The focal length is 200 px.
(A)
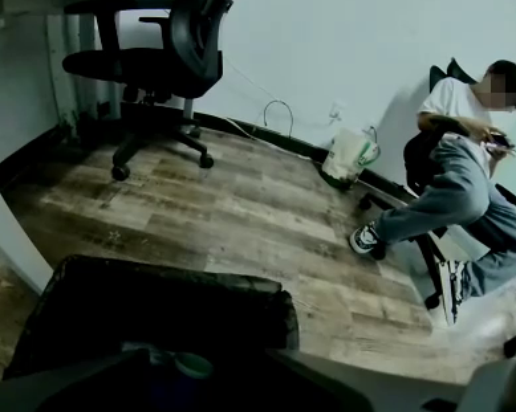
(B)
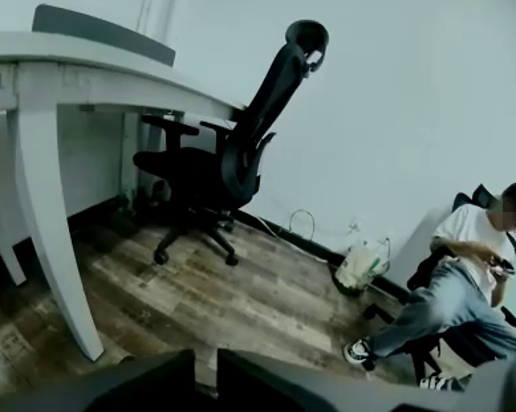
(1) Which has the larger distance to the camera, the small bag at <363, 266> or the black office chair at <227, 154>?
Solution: The small bag.
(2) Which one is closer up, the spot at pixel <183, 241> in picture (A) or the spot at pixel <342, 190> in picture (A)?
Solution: The spot at pixel <183, 241> in picture (A).
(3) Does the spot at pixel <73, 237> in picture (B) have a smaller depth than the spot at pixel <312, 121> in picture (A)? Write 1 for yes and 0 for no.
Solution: 1
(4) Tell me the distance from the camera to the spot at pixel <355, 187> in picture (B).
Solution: 53.7 inches.
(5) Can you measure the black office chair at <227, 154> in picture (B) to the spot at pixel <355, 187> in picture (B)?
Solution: 37.7 inches.
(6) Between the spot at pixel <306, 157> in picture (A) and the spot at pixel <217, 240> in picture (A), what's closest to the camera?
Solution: The spot at pixel <217, 240> in picture (A).
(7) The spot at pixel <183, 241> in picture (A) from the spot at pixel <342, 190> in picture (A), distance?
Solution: 42.9 inches.
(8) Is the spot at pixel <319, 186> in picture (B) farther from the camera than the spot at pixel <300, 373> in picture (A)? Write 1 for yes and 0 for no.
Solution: 1
